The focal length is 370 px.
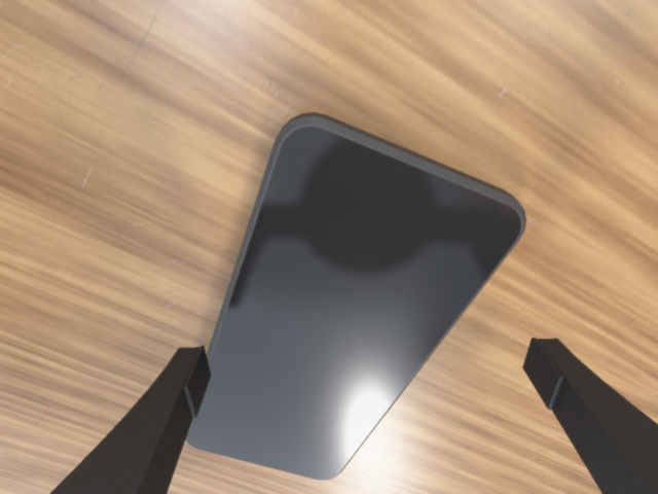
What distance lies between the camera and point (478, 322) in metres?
0.13

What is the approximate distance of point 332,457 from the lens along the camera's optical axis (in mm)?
159

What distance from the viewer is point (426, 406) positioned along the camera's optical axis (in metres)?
0.15

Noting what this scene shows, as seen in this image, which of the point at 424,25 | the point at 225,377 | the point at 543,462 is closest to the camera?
the point at 424,25

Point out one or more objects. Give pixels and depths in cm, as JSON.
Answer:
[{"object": "phone", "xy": [342, 293], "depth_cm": 11.5}]

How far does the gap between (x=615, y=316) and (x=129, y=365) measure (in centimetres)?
17.7

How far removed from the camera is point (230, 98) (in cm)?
9.5

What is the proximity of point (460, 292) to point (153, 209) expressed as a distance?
95 millimetres

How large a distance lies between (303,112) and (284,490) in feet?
0.60

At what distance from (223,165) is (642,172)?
11.3 cm

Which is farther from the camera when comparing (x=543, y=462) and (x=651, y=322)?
(x=543, y=462)

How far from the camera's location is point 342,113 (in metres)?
0.10

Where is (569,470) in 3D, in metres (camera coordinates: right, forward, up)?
(0.110, 0.171, -0.102)

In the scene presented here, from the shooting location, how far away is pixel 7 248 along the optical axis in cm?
12.1

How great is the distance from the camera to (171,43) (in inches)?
3.51

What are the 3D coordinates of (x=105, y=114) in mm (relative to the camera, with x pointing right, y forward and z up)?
(-59, 98, 35)

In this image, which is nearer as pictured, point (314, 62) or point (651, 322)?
point (314, 62)

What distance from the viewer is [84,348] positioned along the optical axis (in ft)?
0.47
